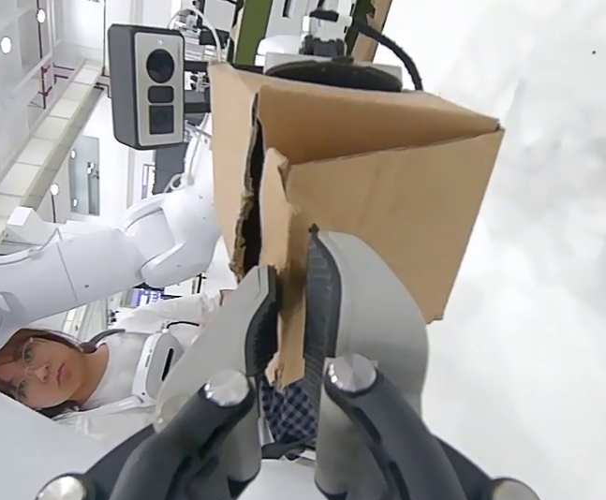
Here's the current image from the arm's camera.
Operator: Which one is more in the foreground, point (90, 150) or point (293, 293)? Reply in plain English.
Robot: It looks like point (293, 293) is nearer.
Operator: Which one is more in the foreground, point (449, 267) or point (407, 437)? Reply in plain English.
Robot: It looks like point (407, 437) is nearer.
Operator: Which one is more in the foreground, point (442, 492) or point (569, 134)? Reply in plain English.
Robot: It looks like point (442, 492) is nearer.
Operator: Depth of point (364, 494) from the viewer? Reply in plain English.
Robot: That's 79 millimeters.
